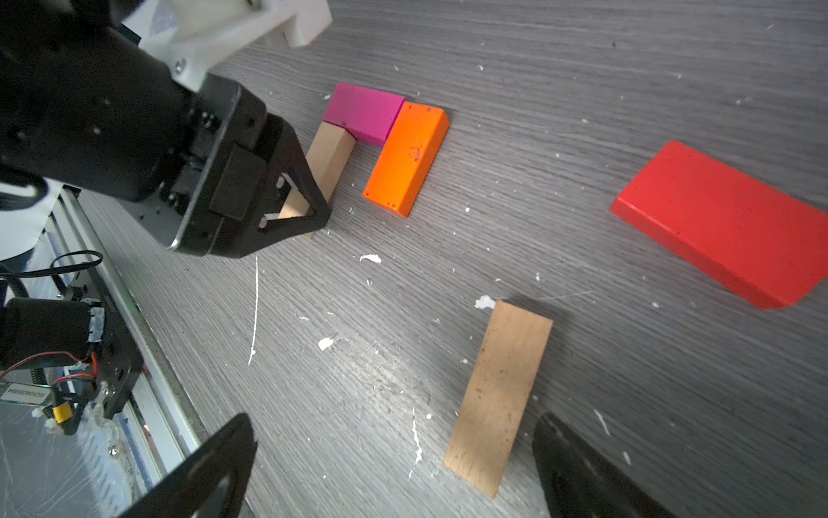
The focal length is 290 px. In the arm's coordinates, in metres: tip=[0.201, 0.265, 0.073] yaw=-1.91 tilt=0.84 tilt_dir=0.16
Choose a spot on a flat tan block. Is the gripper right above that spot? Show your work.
Flat tan block: pixel (497, 400)
Spot straight below the gripper: (456, 396)
Error right in the image ≈ 0.023 m
Error up in the image ≈ 0.002 m
Image right, in the arm's axes = (cos(yaw), sin(yaw)) = (cos(-1.91), sin(-1.91)) = (-0.333, -0.943)
Image up, in the arm's axes = (-sin(yaw), cos(yaw)) = (0.943, -0.333)
Move = error right * image right + error up * image up = 0.023 * (-0.333, -0.943) + 0.002 * (0.943, -0.333) = (-0.006, -0.022) m
Goal = tip + move = (0.201, 0.265) + (-0.006, -0.022) = (0.195, 0.243) m
Distance to move = sqrt((-0.006)^2 + (-0.022)^2) = 0.023 m
Lined up (within 0.02 m)? 0.023 >= 0.02, so no
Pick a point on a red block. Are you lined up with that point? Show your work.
Red block: pixel (725, 225)
Spot straight below the gripper: (456, 396)
Error right in the image ≈ 0.106 m
Error up in the image ≈ 0.064 m
Image right, in the arm's axes = (cos(yaw), sin(yaw)) = (cos(-1.91), sin(-1.91)) = (-0.333, -0.943)
Image up, in the arm's axes = (-sin(yaw), cos(yaw)) = (0.943, -0.333)
Move = error right * image right + error up * image up = 0.106 * (-0.333, -0.943) + 0.064 * (0.943, -0.333) = (0.025, -0.121) m
Goal = tip + move = (0.201, 0.265) + (0.025, -0.121) = (0.226, 0.144) m
Distance to move = sqrt(0.025^2 + (-0.121)^2) = 0.124 m
Lined up (within 0.02 m)? 0.124 >= 0.02, so no
